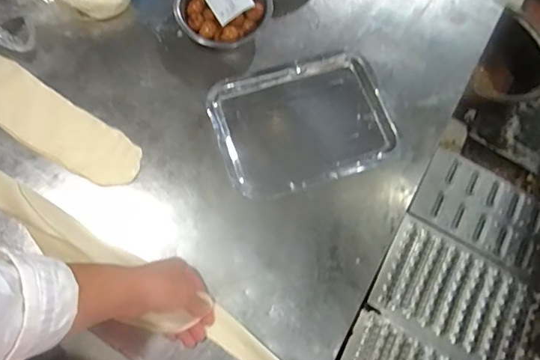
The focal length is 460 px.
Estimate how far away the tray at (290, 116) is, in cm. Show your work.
Edges: (219, 148), (382, 100)
Real span ≈ 24.5 cm
Span in the image = √((382 − 219)² + (148 − 100)²) = 170 px
Distance from the camera = focal length × real span / span in the image = 460 × 24.5 / 170 = 66.3 cm
